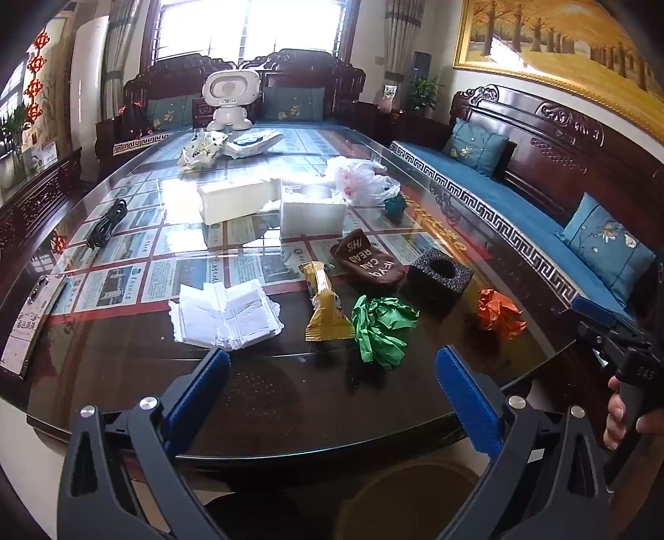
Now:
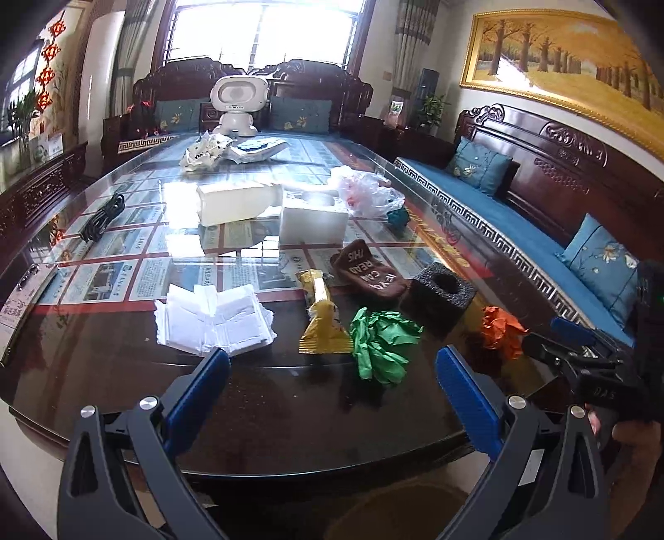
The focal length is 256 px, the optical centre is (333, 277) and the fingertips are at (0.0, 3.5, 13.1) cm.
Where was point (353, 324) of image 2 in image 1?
[354, 311]
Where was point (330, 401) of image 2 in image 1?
[337, 384]
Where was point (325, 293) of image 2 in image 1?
[327, 283]
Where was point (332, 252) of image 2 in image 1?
[332, 243]
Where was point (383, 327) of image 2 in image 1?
[382, 312]
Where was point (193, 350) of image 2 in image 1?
[208, 345]
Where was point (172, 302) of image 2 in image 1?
[185, 301]
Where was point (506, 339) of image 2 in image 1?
[501, 321]
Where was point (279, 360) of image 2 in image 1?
[287, 348]
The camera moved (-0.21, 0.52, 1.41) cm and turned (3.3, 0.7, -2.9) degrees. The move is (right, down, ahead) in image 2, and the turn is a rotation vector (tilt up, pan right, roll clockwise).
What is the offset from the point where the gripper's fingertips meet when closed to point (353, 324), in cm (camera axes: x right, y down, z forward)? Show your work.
Same point in image 1: (354, 311)
Lens distortion: small
Without the rotation = (354, 311) rotated by (-3.3, -0.7, 2.9) degrees = (349, 327)
Shift in x = 349 - 353 = -4 px, too small to triangulate
Estimated depth: about 19.8 cm
Right of the camera = (x - centre x) * depth / focal length = (353 - 333) * 19.8 / 256 = 1.5 cm
Down from the camera = (y - centre y) * depth / focal length = (324 - 277) * 19.8 / 256 = 3.6 cm
Offset = (right, down, depth) - fingertips = (1.5, 3.6, 19.8) - (0.0, 3.5, 13.1) = (1.5, 0.1, 6.7) cm
Between the fingers? no
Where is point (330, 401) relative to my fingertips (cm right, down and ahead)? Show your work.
Same point in image 1: (337, 384)
Lens distortion: small
Without the rotation = (337, 384) rotated by (-3.3, -0.7, 2.9) degrees = (328, 402)
Shift in x = 328 - 330 = -2 px, too small to triangulate
Estimated depth: about 17.1 cm
Right of the camera: about -0.2 cm
Down from the camera: about 9.0 cm
Offset = (right, down, depth) - fingertips = (-0.2, 9.0, 17.1) - (0.0, 3.5, 13.1) = (-0.2, 5.5, 4.0) cm
Between the fingers? no
